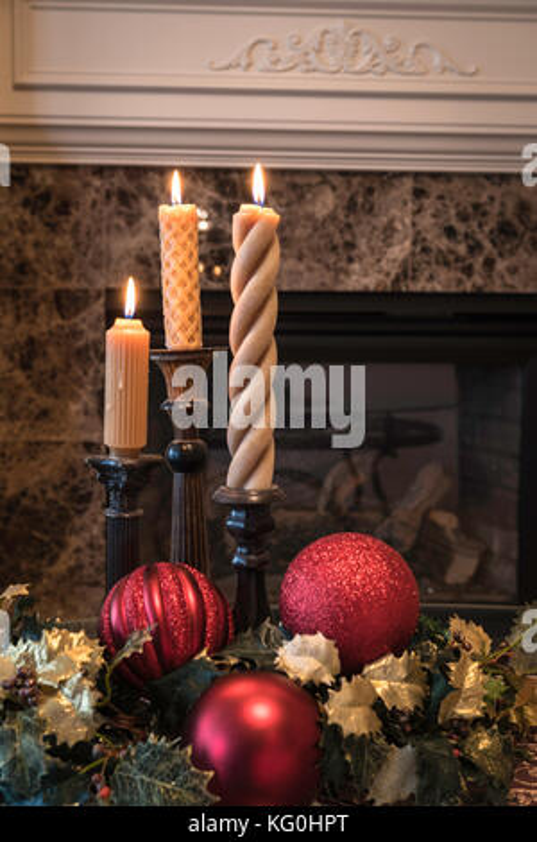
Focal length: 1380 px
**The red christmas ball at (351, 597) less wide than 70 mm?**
No.

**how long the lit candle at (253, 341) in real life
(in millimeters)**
230 mm.

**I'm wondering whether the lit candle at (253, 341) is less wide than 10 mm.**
No.

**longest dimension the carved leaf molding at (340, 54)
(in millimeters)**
428 mm.

